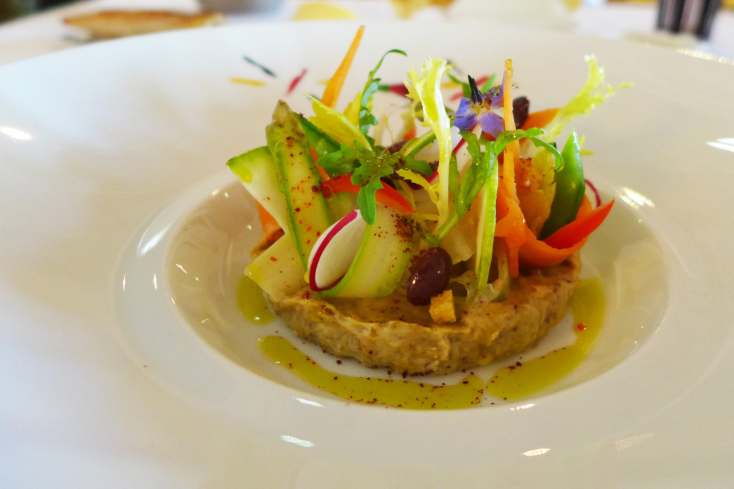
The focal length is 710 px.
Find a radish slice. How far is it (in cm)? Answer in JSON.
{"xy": [336, 250], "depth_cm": 17.6}
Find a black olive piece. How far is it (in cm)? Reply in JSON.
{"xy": [428, 276], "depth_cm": 17.5}
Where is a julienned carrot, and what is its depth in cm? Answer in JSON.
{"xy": [506, 184], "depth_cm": 17.7}
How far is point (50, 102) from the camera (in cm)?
21.3
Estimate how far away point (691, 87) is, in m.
0.233
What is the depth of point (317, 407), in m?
0.142
